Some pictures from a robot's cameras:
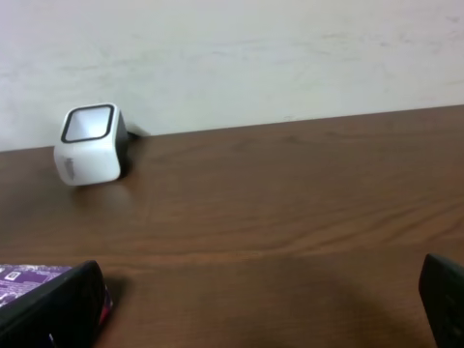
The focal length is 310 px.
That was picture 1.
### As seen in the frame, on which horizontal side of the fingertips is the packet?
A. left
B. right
A

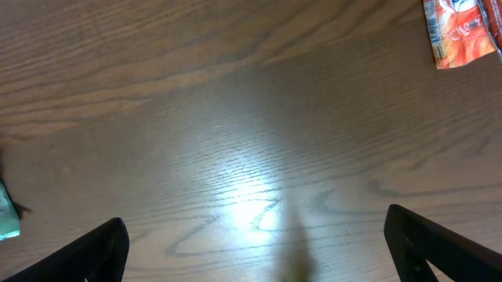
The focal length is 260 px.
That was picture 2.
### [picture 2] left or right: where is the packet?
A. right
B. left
A

